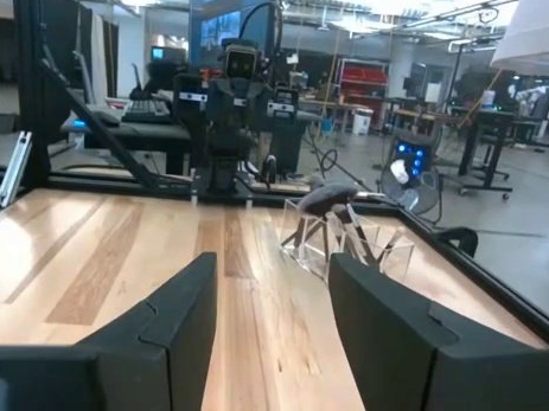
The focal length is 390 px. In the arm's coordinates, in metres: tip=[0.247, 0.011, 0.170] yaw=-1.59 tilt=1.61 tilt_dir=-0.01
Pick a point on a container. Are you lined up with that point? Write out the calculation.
Container: pixel (349, 241)
Spot straight below the gripper: below the image
Gap right in the image: about 0.149 m
Gap up in the image: about 0.339 m
Image right, in the arm's axes = (cos(yaw), sin(yaw)) = (cos(-1.59), sin(-1.59)) = (-0.019, -1.000)
Image up, in the arm's axes = (-sin(yaw), cos(yaw)) = (1.000, -0.019)
Move = gap right * image right + gap up * image up = 0.149 * (-0.019, -1.000) + 0.339 * (1.000, -0.019) = (0.336, -0.155) m
Goal = tip + move = (0.247, 0.011) + (0.336, -0.155) = (0.583, -0.144) m
Distance to move = sqrt(0.336^2 + (-0.155)^2) = 0.370 m
Lined up (within 0.02 m)? 0.370 >= 0.02, so no
